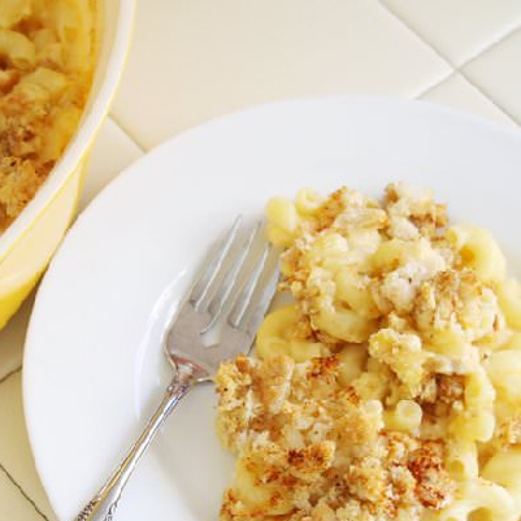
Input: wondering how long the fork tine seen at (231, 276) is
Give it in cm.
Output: 4.4 centimeters
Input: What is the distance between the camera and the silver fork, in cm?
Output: 62.1 centimeters
